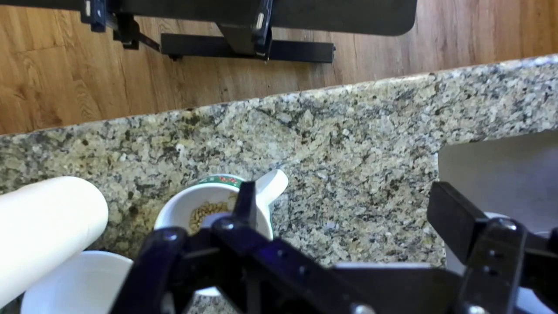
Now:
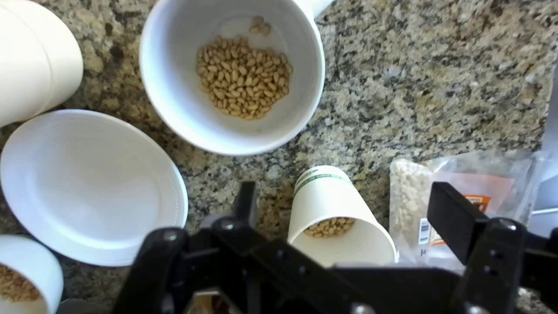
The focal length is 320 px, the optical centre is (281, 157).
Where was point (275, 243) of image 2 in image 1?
on the gripper
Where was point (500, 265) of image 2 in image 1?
on the gripper
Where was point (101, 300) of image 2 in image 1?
out of view
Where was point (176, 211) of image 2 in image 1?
out of view
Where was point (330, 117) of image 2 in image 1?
hidden
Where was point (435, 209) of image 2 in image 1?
on the gripper
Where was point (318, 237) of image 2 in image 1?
out of view
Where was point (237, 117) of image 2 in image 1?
hidden
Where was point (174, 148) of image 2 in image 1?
hidden
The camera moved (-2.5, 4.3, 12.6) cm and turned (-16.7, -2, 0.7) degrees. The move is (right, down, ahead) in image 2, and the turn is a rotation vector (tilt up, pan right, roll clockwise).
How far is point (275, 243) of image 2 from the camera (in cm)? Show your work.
Match in image 1: it moves with the camera, so can't triangulate
Estimated depth ≈ 9.6 cm
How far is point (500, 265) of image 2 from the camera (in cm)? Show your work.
Match in image 1: it moves with the camera, so can't triangulate
Estimated depth ≈ 8.8 cm
